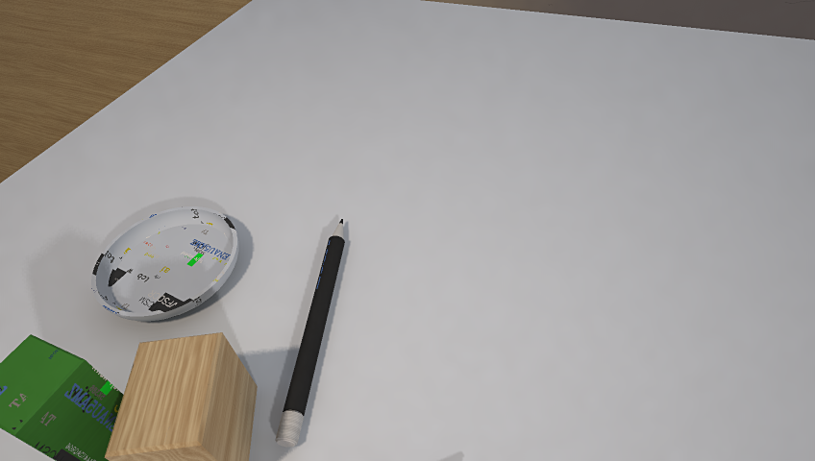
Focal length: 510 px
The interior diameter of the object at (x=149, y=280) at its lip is 7.5 cm.
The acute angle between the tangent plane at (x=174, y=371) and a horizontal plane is 0 degrees.
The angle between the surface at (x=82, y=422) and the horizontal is 90 degrees.
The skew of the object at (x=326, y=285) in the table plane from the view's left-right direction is 85 degrees.
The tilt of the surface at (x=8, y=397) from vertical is 90 degrees.
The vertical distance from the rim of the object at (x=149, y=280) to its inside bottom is 1.0 cm.
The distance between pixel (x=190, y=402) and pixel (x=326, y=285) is 9.7 cm.
